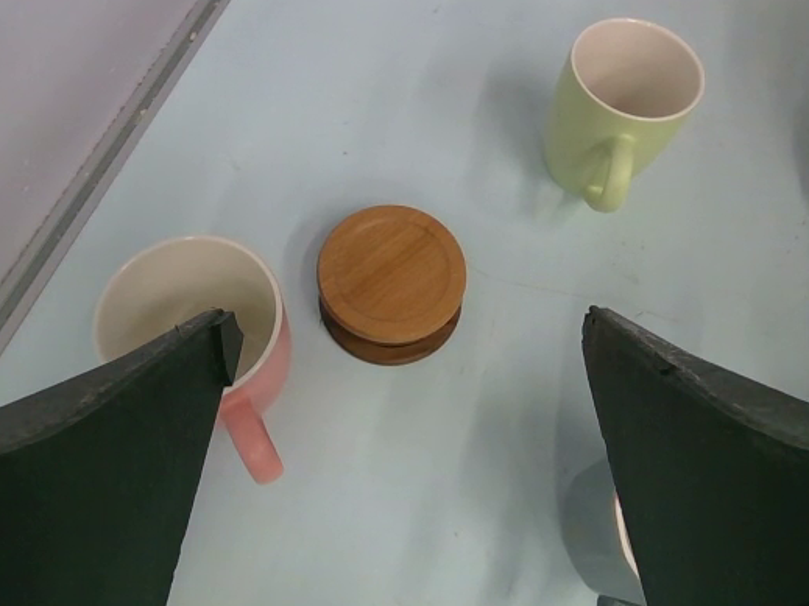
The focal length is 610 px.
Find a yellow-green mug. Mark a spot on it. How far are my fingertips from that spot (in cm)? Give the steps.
Where the fingertips would meet: pixel (404, 328), depth ≈ 14.9 cm
Yellow-green mug: pixel (630, 86), depth ≈ 40.7 cm
Forward = object depth − fingertip depth = 40.7 − 14.9 = 25.8 cm
Right of the fingertips ≈ 14.9 cm
Down from the fingertips ≈ -13.1 cm
Distance = √(forward² + right² + down²) = √(25.8² + 14.9² + (-13.1)²) = 32.5 cm
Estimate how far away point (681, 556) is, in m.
0.097
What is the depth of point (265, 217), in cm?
41.6
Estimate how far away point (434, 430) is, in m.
0.357
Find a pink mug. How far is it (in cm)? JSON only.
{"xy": [183, 278], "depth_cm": 30.5}
